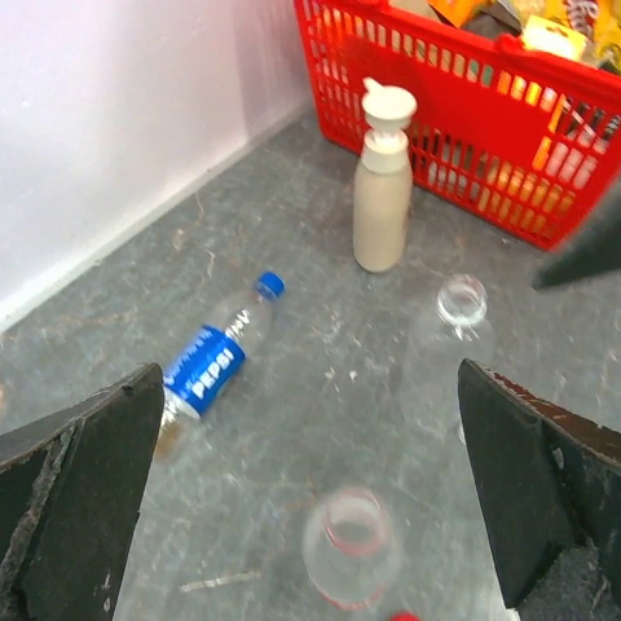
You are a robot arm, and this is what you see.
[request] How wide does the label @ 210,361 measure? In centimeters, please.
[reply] 5.1
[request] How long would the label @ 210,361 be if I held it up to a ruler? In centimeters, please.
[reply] 7.4
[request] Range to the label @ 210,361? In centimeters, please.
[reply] 49.3
